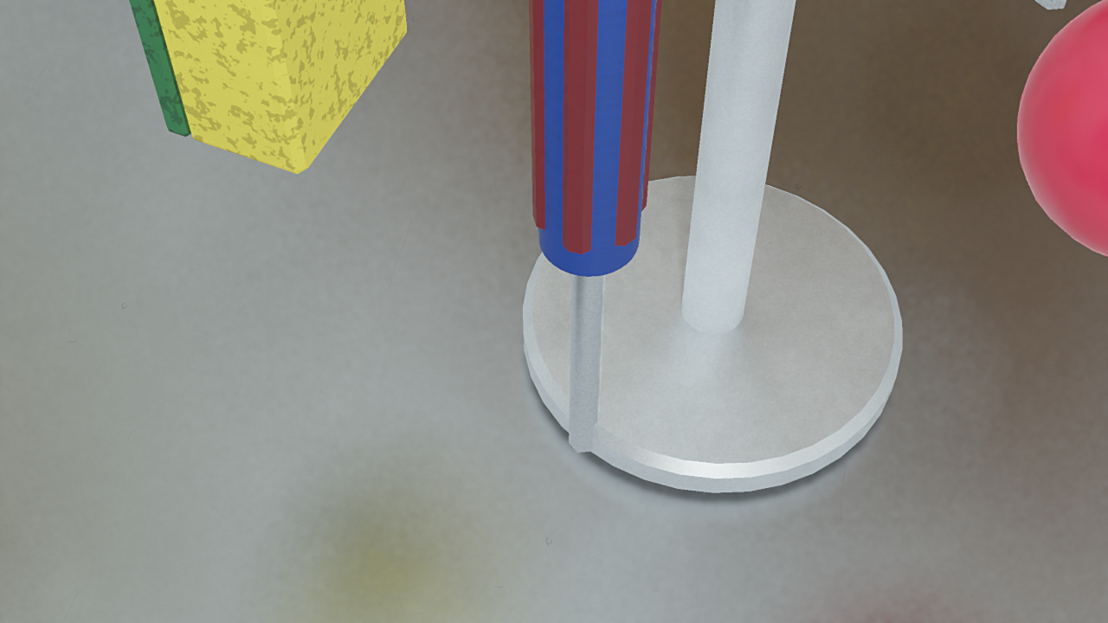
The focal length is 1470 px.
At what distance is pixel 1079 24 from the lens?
0.291 m

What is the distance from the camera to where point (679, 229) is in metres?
0.469

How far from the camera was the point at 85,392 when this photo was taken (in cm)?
44.8

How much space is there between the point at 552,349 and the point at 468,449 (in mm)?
39

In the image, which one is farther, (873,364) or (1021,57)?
(1021,57)

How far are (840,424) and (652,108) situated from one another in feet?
0.706

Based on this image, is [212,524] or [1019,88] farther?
[1019,88]

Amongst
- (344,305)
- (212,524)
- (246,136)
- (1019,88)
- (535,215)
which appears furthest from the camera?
(1019,88)

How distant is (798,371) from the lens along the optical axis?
1.428 feet

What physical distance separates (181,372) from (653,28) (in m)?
0.279

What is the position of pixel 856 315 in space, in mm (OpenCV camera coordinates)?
(92, 1, 448)

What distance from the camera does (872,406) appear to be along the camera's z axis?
1.410 ft

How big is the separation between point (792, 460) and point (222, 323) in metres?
0.183

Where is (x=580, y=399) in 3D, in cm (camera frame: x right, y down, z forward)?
(0.5, 1.7, 28.8)

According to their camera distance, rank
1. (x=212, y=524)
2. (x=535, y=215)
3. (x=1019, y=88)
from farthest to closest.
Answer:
(x=1019, y=88) > (x=212, y=524) > (x=535, y=215)

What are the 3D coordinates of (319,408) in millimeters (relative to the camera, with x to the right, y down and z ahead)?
(-71, 29, 444)

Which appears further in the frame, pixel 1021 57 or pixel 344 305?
pixel 1021 57

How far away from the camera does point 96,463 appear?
43.3 cm

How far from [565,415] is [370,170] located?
12.7cm

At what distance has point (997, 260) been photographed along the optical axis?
47.9 cm

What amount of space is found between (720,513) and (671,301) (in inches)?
2.71

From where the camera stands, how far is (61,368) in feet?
1.488

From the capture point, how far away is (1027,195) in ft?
1.629
